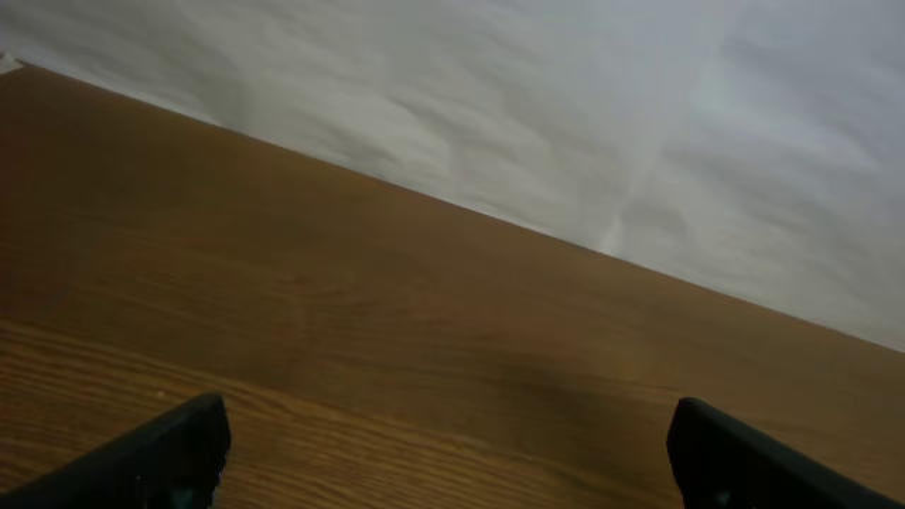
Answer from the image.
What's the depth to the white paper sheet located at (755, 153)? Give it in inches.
23.7 inches.
